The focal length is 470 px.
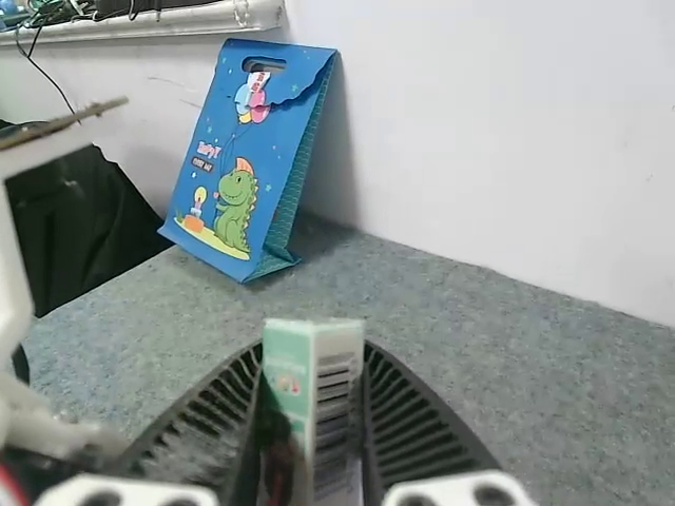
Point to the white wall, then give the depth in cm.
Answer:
(506,137), 42.1 cm

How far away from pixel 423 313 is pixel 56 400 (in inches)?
13.91

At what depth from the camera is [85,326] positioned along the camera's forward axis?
0.536 metres

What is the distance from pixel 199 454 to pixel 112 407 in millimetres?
399

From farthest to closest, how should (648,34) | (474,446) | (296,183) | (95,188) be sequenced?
(95,188), (296,183), (648,34), (474,446)

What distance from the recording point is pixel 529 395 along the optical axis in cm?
36.2

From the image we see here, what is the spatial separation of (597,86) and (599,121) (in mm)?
26

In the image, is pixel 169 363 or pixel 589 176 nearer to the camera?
pixel 589 176

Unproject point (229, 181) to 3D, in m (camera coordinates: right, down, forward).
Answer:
(-0.148, -0.090, 0.598)

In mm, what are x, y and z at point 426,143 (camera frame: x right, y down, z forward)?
(80, -111, 482)

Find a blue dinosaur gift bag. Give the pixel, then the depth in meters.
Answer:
[252,157], 0.577 meters

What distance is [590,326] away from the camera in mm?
414

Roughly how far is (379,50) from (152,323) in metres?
0.373

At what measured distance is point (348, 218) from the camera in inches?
24.60

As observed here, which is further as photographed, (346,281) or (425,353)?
(346,281)

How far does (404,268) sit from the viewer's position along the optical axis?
537 millimetres

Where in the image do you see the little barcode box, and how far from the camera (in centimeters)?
(312, 405), 10.1 centimeters

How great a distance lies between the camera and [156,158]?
2.922ft

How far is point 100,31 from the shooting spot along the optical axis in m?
0.752

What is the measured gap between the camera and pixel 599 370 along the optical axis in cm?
37.3
